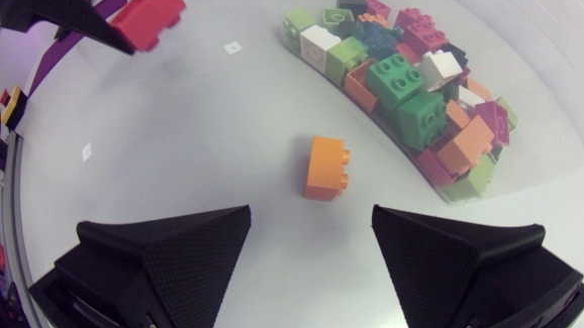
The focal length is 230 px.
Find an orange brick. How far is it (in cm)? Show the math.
Position in the image: (327, 168)
Edges: (307, 166), (344, 171)
Span in pixels = sqrt((344 - 307)^2 + (171 - 166)^2) = 37 px
True span: about 2.2 cm
Depth = focal length * true span / span in pixels = 230 * 2.2 / 37 = 13.7 cm
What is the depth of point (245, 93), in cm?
18.8
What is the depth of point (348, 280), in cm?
13.3
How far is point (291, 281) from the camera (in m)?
0.130
